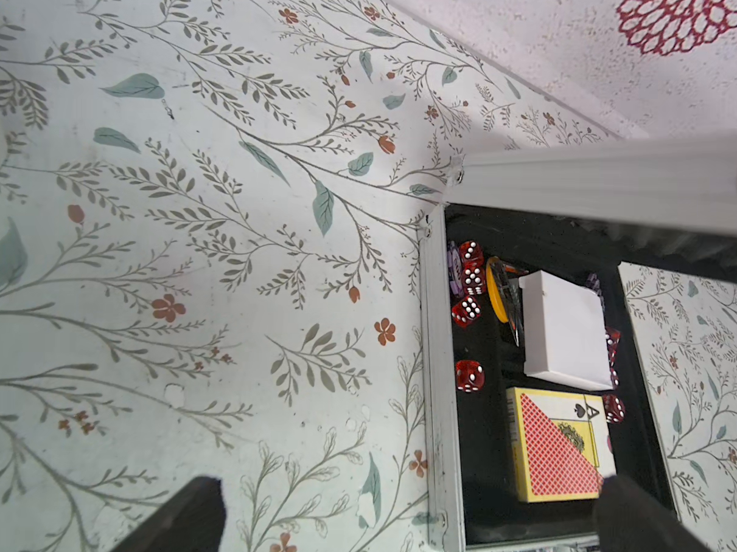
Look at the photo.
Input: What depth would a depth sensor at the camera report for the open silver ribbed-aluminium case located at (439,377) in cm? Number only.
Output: 26.2
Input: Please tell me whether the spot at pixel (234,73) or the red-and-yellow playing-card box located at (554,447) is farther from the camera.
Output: spot at pixel (234,73)
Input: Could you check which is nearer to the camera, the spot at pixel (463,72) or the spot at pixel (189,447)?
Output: spot at pixel (189,447)
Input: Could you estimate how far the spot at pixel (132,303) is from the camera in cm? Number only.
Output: 22.8
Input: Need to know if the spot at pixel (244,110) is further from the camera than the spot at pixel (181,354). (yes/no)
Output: Yes
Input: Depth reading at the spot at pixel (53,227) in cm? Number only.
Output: 22.7
